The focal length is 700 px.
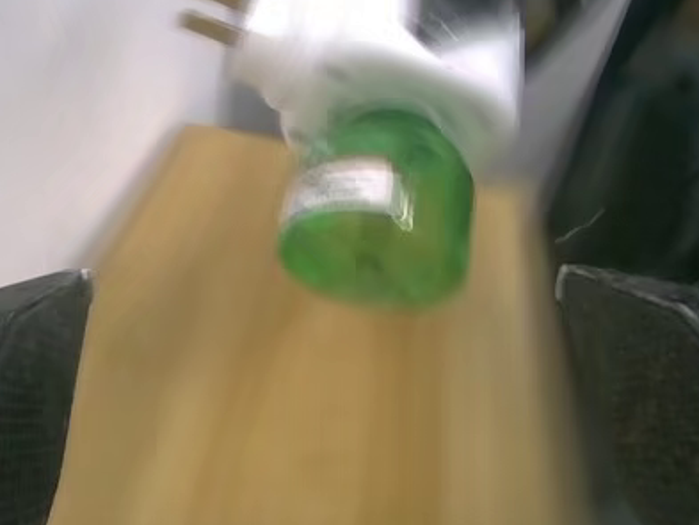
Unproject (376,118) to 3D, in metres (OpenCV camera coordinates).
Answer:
(0.006, -0.034, 0.167)

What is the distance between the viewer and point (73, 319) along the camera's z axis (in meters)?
0.090

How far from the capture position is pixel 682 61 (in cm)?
95.3

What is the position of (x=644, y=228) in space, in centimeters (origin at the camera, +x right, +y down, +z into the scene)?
(38.1, -4.5, 95.7)

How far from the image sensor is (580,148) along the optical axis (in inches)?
37.48

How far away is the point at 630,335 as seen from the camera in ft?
0.290

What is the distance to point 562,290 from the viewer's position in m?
0.108

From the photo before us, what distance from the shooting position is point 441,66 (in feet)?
0.541

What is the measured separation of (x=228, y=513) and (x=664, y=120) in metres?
0.832

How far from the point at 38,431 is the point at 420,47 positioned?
0.124 m

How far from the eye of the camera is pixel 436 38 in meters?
0.169

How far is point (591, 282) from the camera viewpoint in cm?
10.0

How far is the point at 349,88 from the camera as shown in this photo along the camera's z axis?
16.8 centimetres

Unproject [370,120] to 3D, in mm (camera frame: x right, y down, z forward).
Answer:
(5, -34, 167)
